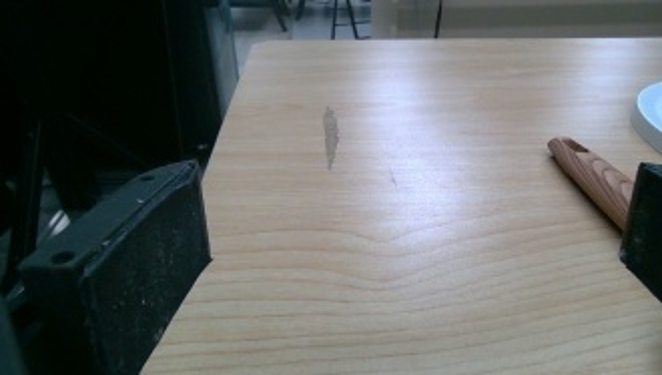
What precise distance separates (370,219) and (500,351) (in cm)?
8.7

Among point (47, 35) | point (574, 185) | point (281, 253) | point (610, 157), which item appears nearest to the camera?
point (281, 253)

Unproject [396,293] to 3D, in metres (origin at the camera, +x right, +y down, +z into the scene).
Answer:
(0.026, 0.042, 0.173)

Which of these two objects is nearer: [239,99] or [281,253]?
[281,253]

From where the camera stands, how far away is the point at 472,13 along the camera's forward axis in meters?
1.481

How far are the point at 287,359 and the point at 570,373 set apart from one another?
95 millimetres

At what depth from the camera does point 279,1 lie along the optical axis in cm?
328.4

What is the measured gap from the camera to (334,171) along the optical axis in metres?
0.252

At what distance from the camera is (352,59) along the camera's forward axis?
17.10 inches

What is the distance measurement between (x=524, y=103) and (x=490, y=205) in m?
0.153

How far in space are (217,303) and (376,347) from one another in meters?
0.063

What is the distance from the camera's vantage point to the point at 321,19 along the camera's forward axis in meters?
3.179

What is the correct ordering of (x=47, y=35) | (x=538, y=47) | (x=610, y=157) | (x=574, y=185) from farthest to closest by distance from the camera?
(x=47, y=35) → (x=538, y=47) → (x=610, y=157) → (x=574, y=185)

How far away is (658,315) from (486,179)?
10.6 cm

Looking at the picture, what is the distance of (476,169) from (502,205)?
0.117ft

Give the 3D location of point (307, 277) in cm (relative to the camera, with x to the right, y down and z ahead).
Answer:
(-0.9, 3.7, 18.3)

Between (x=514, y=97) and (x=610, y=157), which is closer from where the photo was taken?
(x=610, y=157)

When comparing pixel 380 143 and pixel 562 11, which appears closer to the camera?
pixel 380 143

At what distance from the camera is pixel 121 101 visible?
1.332 meters

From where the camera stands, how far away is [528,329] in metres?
0.156

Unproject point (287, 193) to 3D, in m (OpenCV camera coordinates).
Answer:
(-0.022, 0.003, 0.235)

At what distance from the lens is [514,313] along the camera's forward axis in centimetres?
16.2

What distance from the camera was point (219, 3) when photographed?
52.51 inches
